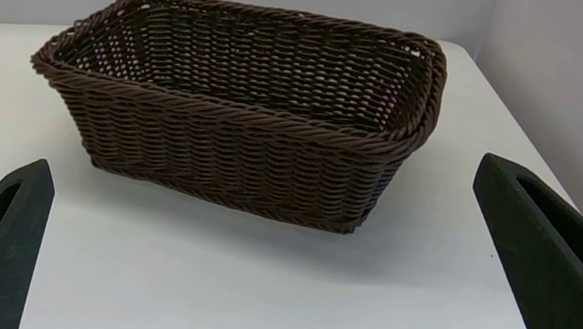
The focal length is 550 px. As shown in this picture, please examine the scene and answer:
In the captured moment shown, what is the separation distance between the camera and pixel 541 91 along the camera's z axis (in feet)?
1.943

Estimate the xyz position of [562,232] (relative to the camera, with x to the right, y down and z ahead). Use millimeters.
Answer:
(47, 12, 102)

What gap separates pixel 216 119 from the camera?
0.344m

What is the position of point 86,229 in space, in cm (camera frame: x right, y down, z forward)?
(-14.5, 4.6, 37.1)

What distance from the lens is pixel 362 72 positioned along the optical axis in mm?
486

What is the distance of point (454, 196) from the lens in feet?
1.460

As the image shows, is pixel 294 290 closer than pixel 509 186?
No

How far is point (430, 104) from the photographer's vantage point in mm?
365

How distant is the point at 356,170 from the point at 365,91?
167 millimetres

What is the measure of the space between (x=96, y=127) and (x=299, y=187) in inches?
6.23

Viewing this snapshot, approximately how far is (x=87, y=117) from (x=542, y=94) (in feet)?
1.463

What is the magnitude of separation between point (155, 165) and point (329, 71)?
0.589 ft

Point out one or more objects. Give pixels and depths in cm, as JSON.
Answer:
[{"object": "dark basket", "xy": [244, 84], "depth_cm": 52.0}]

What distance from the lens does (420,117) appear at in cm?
34.9

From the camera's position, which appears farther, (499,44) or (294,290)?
(499,44)

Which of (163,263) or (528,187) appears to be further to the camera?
(163,263)

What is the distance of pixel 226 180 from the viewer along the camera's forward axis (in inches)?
15.25

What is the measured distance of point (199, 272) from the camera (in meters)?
0.349
